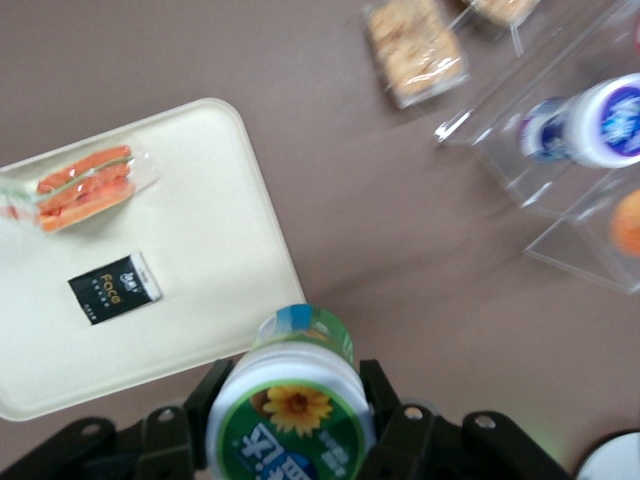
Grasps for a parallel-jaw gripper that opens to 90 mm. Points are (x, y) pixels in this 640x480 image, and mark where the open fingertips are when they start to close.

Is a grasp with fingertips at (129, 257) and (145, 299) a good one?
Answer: No

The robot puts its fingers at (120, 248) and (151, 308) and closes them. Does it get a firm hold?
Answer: Yes

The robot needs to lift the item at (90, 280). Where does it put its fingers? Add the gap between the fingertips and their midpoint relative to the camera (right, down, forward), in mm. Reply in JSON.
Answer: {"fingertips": [[103, 254], [135, 315]], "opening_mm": 75, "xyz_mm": [-223, 49, 417]}

